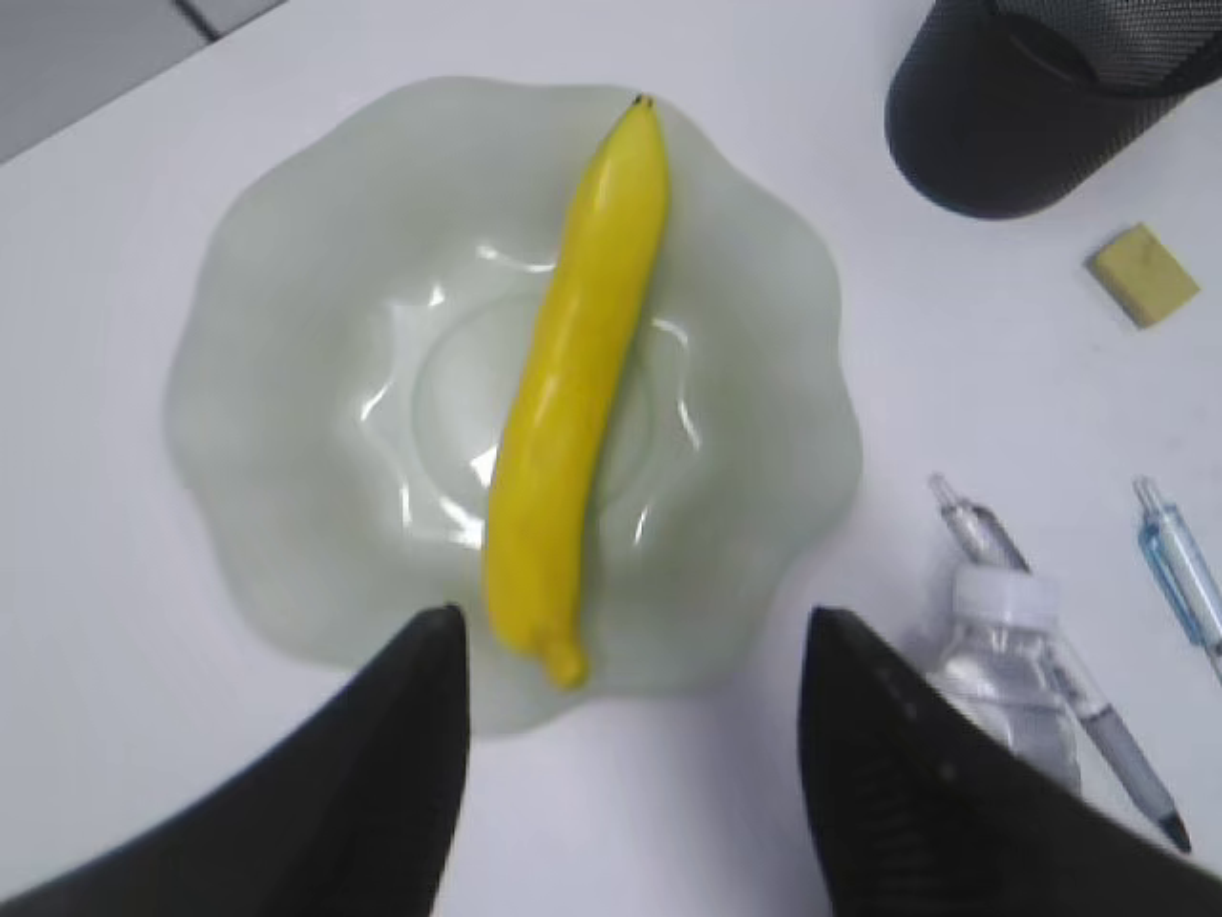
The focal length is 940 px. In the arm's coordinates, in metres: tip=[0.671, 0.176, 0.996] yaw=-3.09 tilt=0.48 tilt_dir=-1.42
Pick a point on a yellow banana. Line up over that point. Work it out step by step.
Yellow banana: pixel (617, 211)
Going straight down, the gripper lands at: (648, 580)
Offset right in the image ≈ -0.011 m
Offset up in the image ≈ 0.121 m
Image right, in the arm's axes = (cos(yaw), sin(yaw)) = (cos(-3.09), sin(-3.09)) = (-0.999, -0.052)
Image up, in the arm's axes = (-sin(yaw), cos(yaw)) = (0.052, -0.999)
Move = offset right · image right + offset up · image up = -0.011 · (-0.999, -0.052) + 0.121 · (0.052, -0.999) = (0.017, -0.120) m
Goal = tip + move = (0.671, 0.176) + (0.017, -0.120) = (0.688, 0.056) m
Length of the move = √(0.017² + (-0.120)²) = 0.121 m
Lined up before the move (within 0.02 m)? 0.121 ≥ 0.02, so no
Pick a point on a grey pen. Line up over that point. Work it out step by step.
Grey pen: pixel (978, 530)
Going straight down, the gripper lands at: (648, 580)
Offset right in the image ≈ 0.119 m
Offset up in the image ≈ 0.020 m
Image right, in the arm's axes = (cos(yaw), sin(yaw)) = (cos(-3.09), sin(-3.09)) = (-0.999, -0.052)
Image up, in the arm's axes = (-sin(yaw), cos(yaw)) = (0.052, -0.999)
Move = offset right · image right + offset up · image up = 0.119 · (-0.999, -0.052) + 0.020 · (0.052, -0.999) = (-0.118, -0.026) m
Goal = tip + move = (0.671, 0.176) + (-0.118, -0.026) = (0.553, 0.150) m
Length of the move = √((-0.118)² + (-0.026)²) = 0.121 m
Lined up before the move (within 0.02 m)? 0.121 ≥ 0.02, so no
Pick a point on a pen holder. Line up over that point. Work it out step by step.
Pen holder: pixel (1016, 96)
Going straight down, the gripper lands at: (648, 580)
Offset right in the image ≈ 0.108 m
Offset up in the image ≈ 0.147 m
Image right, in the arm's axes = (cos(yaw), sin(yaw)) = (cos(-3.09), sin(-3.09)) = (-0.999, -0.052)
Image up, in the arm's axes = (-sin(yaw), cos(yaw)) = (0.052, -0.999)
Move = offset right · image right + offset up · image up = 0.108 · (-0.999, -0.052) + 0.147 · (0.052, -0.999) = (-0.100, -0.152) m
Goal = tip + move = (0.671, 0.176) + (-0.100, -0.152) = (0.571, 0.024) m
Length of the move = √((-0.100)² + (-0.152)²) = 0.182 m
Lined up before the move (within 0.02 m)? 0.182 ≥ 0.02, so no
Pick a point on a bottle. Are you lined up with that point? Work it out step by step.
Bottle: pixel (995, 673)
Going straight down, the gripper lands at: (648, 580)
Offset right in the image ≈ 0.111 m
Offset up in the image ≈ -0.025 m
Image right, in the arm's axes = (cos(yaw), sin(yaw)) = (cos(-3.09), sin(-3.09)) = (-0.999, -0.052)
Image up, in the arm's axes = (-sin(yaw), cos(yaw)) = (0.052, -0.999)
Move = offset right · image right + offset up · image up = 0.111 · (-0.999, -0.052) + (-0.025) · (0.052, -0.999) = (-0.112, 0.019) m
Goal = tip + move = (0.671, 0.176) + (-0.112, 0.019) = (0.559, 0.195) m
Length of the move = √((-0.112)² + 0.019²) = 0.114 m
Lined up (within 0.02 m)? 0.114 ≥ 0.02, so no
